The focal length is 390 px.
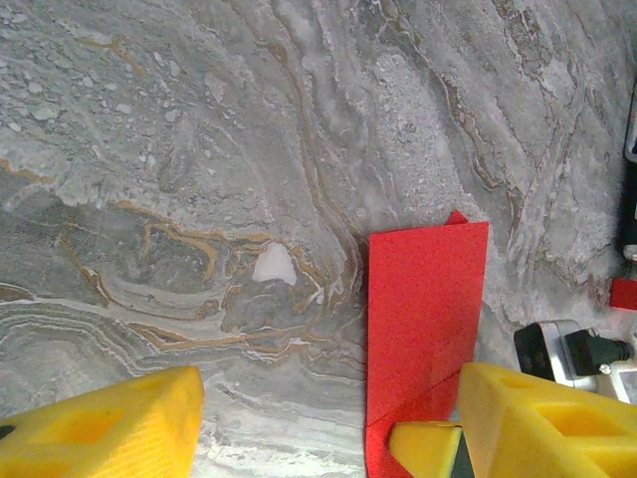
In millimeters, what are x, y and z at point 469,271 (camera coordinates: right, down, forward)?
(92, 20, 246)

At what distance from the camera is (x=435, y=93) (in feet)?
0.742

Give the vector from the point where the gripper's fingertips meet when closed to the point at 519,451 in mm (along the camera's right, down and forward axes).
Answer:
(32, 1, -27)

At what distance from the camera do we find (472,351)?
259mm

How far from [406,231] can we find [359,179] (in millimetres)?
38

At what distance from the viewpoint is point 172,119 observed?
0.142m

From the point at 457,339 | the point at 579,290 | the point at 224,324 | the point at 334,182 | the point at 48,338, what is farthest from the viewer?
the point at 579,290

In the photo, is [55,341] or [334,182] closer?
[55,341]

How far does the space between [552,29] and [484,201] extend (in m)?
0.164

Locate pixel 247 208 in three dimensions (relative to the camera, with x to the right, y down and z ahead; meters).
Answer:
(-0.031, -0.013, 0.161)

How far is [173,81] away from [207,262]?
0.068 metres

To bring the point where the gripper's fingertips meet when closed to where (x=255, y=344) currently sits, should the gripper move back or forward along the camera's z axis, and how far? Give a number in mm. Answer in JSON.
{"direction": "forward", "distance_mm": 73}

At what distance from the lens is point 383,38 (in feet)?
0.658

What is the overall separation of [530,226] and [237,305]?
24.1 centimetres

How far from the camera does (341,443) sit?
197 millimetres

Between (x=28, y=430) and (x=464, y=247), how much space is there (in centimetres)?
22.2

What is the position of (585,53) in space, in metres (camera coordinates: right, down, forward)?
(0.231, -0.164, 0.340)

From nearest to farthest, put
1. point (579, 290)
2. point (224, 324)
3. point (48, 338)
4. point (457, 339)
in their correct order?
point (48, 338), point (224, 324), point (457, 339), point (579, 290)

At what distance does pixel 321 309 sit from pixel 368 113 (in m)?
0.100

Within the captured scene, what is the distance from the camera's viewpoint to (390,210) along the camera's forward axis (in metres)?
0.210

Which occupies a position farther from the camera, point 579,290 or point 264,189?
point 579,290

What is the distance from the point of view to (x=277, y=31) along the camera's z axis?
0.165 meters

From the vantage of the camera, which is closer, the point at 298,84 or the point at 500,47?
the point at 298,84

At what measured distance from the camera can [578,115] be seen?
1.111ft

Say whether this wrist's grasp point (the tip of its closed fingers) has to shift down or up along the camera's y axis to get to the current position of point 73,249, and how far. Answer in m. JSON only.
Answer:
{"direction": "up", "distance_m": 0.032}

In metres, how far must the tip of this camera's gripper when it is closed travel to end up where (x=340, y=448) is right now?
0.127

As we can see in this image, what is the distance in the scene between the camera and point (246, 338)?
0.537 feet
